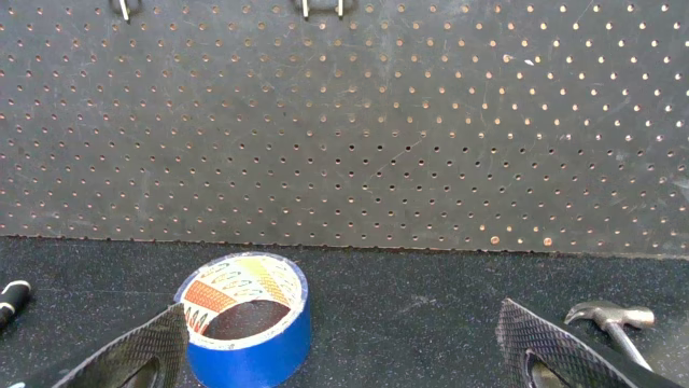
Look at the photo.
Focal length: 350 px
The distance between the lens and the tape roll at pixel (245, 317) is 11.2 inches.
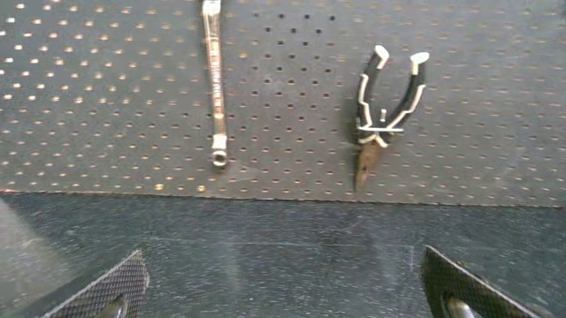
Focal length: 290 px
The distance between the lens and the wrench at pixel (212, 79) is 11.8 inches.
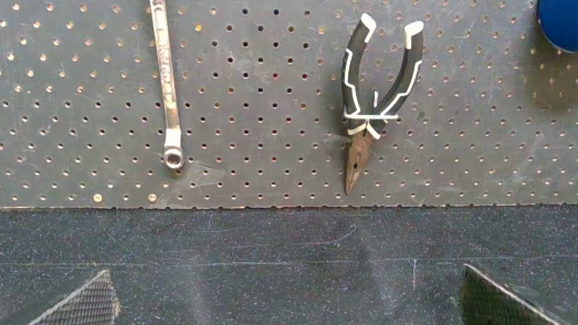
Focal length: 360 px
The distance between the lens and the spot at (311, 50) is 12.1 inches.
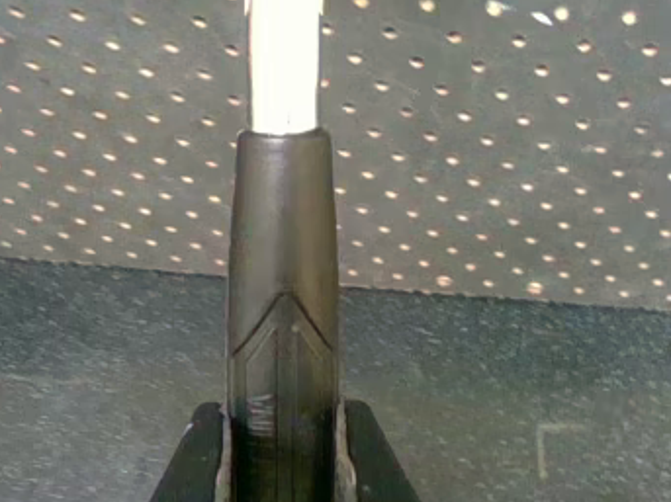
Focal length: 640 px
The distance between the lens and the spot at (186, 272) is 14.7 inches.
